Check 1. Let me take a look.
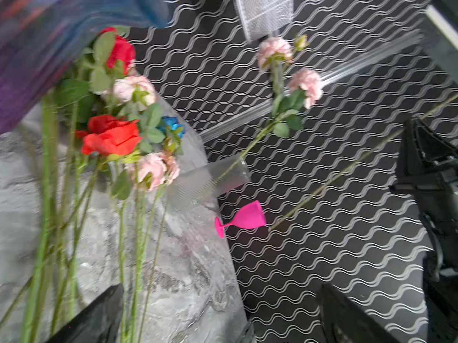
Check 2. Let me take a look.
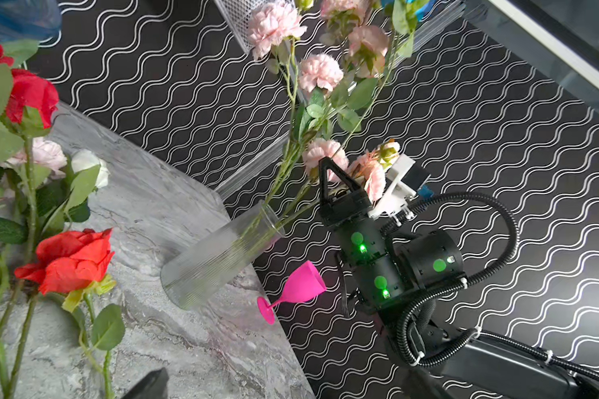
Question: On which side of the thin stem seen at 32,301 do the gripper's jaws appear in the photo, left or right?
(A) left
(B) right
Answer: (B) right

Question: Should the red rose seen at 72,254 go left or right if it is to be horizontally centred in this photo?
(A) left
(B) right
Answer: (B) right

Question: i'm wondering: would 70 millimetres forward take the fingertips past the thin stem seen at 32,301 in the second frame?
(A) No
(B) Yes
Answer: (A) No

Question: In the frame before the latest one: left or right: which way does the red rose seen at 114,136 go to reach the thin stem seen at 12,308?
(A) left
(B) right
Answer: (A) left

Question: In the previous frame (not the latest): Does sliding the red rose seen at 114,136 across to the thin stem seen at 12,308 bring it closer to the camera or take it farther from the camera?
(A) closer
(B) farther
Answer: (A) closer

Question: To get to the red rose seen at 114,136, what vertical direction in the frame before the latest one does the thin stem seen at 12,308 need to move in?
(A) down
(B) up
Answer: (B) up

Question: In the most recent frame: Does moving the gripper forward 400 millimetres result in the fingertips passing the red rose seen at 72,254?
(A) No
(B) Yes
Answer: (B) Yes

